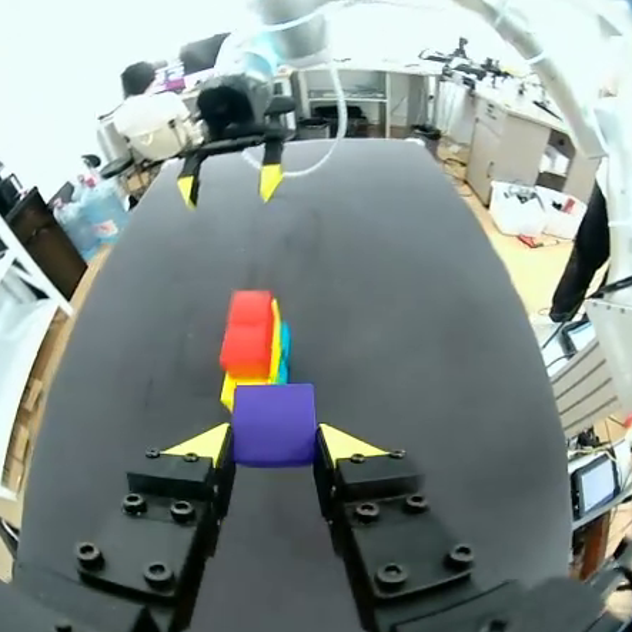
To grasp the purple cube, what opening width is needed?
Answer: 3.3 centimetres.
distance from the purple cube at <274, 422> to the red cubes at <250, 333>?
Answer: 11.2 centimetres.
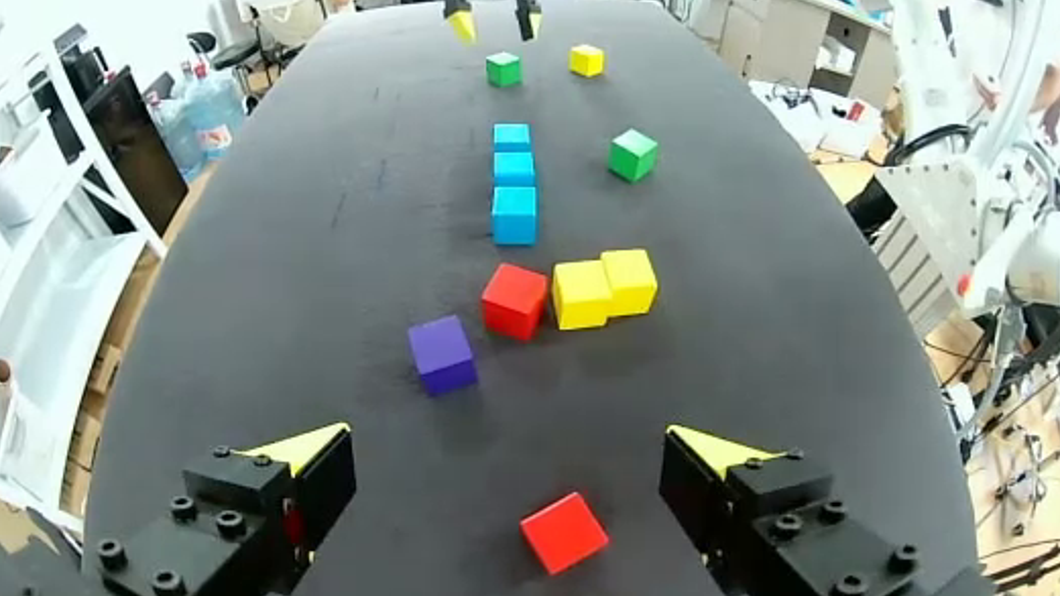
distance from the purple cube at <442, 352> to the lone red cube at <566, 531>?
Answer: 11.3 centimetres.
